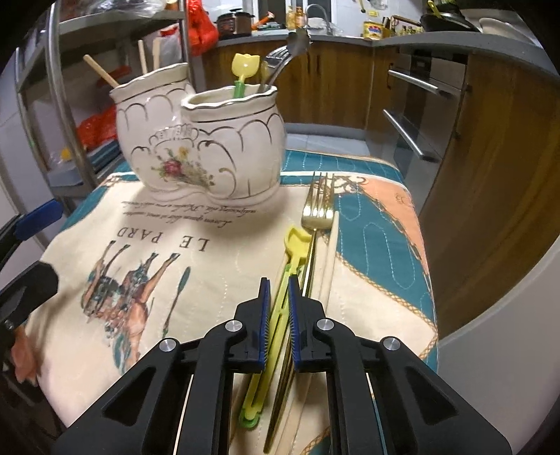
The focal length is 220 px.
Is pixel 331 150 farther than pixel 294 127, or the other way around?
pixel 294 127

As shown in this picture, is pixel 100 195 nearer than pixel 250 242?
No

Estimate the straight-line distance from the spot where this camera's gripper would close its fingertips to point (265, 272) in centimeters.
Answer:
2.2

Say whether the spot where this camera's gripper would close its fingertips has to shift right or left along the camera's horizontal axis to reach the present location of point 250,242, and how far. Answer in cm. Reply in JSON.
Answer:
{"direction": "left", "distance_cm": 2.4}

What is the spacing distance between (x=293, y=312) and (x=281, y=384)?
0.047 metres

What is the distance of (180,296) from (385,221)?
0.569 feet

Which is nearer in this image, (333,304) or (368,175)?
(333,304)

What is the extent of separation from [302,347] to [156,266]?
0.132 m

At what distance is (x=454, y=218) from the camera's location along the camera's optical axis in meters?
0.389

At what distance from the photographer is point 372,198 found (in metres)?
0.193

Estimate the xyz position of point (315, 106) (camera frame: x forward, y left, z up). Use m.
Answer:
(1.323, -0.243, 0.877)

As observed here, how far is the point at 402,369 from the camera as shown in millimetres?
52

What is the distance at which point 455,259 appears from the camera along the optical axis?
0.369 meters

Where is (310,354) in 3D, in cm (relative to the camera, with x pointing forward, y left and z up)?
(6.8, -1.1, -4.4)

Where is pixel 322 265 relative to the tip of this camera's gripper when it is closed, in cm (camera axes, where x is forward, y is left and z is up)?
(1.7, -2.8, 1.3)

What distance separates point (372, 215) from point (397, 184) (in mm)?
66

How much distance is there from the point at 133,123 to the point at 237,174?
107 millimetres

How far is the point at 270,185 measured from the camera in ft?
0.623

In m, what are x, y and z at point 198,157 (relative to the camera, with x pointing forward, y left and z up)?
(0.150, 0.063, 0.057)

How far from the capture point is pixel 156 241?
6.57 inches

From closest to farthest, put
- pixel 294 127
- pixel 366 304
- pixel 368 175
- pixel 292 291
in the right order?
pixel 292 291
pixel 366 304
pixel 368 175
pixel 294 127

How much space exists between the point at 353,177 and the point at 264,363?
0.645ft

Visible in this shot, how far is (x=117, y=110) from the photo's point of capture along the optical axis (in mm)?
130

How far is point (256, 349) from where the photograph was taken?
2.73 inches

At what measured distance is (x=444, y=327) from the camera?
1.177 feet

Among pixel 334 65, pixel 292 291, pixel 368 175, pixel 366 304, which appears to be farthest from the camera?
pixel 334 65

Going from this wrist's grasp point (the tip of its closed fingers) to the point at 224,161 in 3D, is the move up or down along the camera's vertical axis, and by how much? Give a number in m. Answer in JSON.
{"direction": "up", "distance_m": 0.088}
